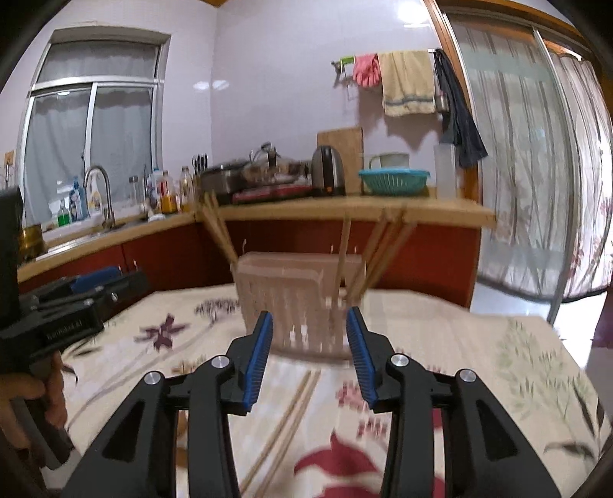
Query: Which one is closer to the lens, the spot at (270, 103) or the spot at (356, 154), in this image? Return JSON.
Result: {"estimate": "spot at (356, 154)"}
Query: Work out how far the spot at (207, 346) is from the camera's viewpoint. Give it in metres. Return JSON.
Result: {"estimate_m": 0.369}
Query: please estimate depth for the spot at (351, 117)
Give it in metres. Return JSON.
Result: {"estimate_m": 1.048}
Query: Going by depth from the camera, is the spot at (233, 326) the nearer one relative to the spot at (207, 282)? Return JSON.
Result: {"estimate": true}
